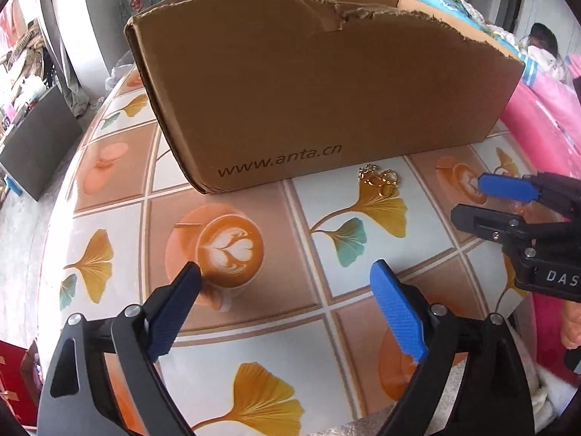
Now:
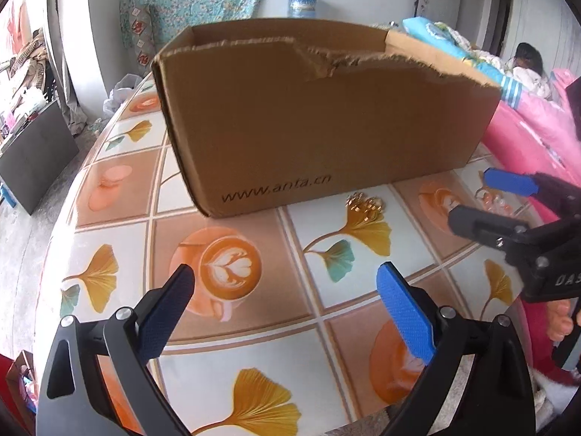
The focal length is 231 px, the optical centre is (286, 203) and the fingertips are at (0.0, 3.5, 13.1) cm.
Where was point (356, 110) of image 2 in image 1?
[371, 71]
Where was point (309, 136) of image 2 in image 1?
[314, 100]
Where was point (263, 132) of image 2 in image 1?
[259, 95]
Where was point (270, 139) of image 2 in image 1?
[269, 103]
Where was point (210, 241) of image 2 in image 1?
[208, 221]
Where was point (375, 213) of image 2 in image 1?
[389, 188]
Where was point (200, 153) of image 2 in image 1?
[189, 123]
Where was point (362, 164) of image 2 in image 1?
[376, 133]
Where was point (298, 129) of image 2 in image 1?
[301, 91]
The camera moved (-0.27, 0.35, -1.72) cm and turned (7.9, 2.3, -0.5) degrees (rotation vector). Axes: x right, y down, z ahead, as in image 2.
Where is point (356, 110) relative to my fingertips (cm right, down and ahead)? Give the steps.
Same point in image 1: (371, 71)
Lens distortion: too large to triangulate
Estimated depth: about 12.2 cm
Right of the camera: about 4.1 cm
Down from the camera: about -5.4 cm
From the fingertips = (right, down, depth) - fingertips = (4.1, -5.4, 12.2) - (0.0, 3.5, 13.1) = (4.1, -8.9, -0.9) cm
Between the fingers? no
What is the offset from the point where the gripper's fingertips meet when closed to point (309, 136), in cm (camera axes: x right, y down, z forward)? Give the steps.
Same point in image 1: (314, 100)
Lens distortion: small
With the camera's turn undone = (314, 100) rotated by (-7.9, -2.3, 0.5) degrees = (304, 137)
Shift in x = 304 - 309 = -5 px, too small to triangulate
Estimated depth: about 12.9 cm
Right of the camera = (x - centre x) * depth / focal length = (309 - 286) * 12.9 / 231 = 1.3 cm
Down from the camera = (y - centre y) * depth / focal length = (136 - 203) * 12.9 / 231 = -3.7 cm
From the fingertips = (right, down, depth) - fingertips = (1.3, -3.7, 12.9) - (0.0, 3.5, 13.1) = (1.3, -7.2, -0.2) cm
Between the fingers? no
